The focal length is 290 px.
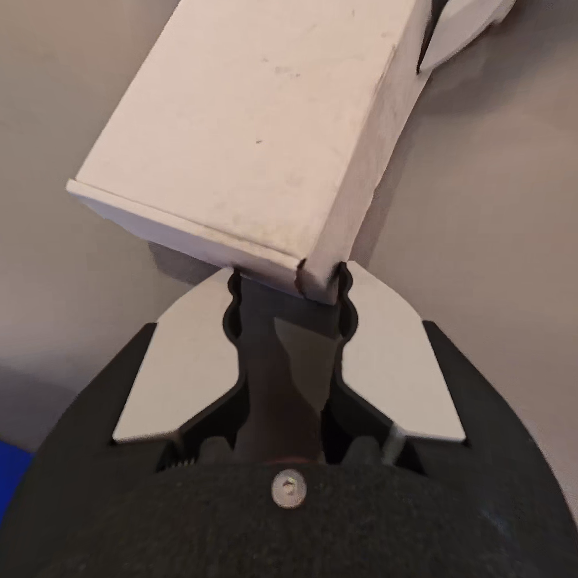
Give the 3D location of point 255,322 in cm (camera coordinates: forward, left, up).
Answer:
(15.0, 1.8, -1.8)

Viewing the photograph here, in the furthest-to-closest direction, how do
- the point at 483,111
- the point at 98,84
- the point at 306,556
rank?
the point at 98,84
the point at 483,111
the point at 306,556

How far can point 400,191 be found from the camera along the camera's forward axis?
15.5 centimetres

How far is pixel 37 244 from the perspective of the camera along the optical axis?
7.16 inches

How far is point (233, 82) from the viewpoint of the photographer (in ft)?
0.391

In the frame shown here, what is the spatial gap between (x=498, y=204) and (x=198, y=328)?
0.515ft

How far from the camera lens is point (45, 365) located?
16.2 cm

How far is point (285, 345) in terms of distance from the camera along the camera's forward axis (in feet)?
0.475

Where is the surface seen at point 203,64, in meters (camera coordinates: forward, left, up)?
(0.124, 0.037, 0.096)

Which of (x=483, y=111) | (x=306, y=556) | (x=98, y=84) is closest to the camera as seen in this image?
(x=306, y=556)

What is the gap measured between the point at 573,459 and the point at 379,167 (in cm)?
15.3

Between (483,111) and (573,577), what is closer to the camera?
(573,577)

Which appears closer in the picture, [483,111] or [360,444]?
[360,444]

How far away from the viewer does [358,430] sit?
0.231ft

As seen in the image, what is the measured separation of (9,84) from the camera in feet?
0.721

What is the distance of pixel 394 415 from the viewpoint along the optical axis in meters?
0.064

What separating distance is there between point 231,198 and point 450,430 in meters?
0.097

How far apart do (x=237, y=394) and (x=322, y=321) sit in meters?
0.081

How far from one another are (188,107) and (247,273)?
73 mm

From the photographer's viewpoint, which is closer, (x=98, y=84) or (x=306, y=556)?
(x=306, y=556)

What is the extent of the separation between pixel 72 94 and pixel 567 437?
1.145ft

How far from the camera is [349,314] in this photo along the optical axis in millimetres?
98

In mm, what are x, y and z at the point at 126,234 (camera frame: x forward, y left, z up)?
(174, 97, 32)
